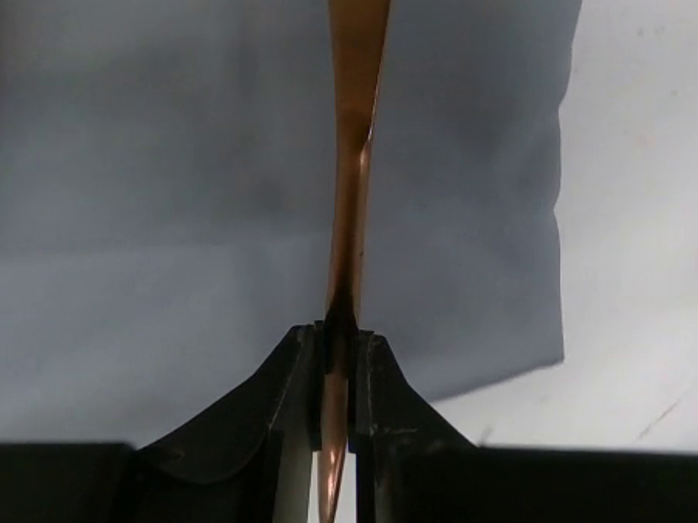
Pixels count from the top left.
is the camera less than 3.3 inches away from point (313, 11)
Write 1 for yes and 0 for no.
0
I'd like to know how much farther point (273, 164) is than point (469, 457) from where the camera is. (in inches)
4.9 inches.
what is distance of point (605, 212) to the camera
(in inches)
8.3 inches.
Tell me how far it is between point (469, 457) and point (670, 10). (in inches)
7.3 inches.
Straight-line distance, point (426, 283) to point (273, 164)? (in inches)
2.7 inches.
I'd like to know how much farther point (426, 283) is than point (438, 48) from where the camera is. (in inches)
1.7 inches.
